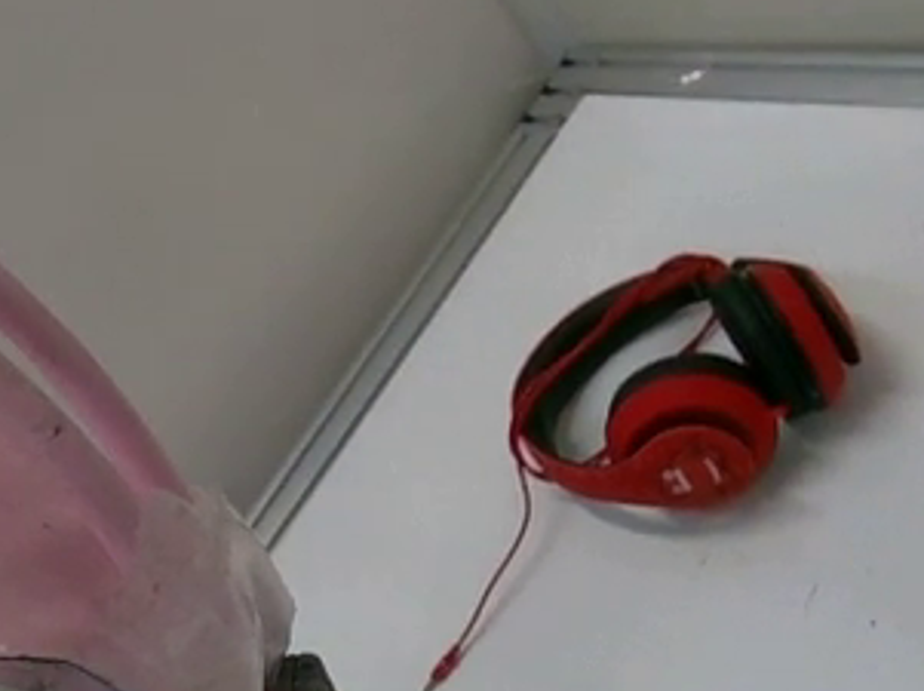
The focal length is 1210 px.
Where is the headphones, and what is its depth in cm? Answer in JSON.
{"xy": [698, 419], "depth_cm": 62.4}
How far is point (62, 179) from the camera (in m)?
0.80
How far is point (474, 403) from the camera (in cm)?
83.2
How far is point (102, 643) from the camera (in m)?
0.10
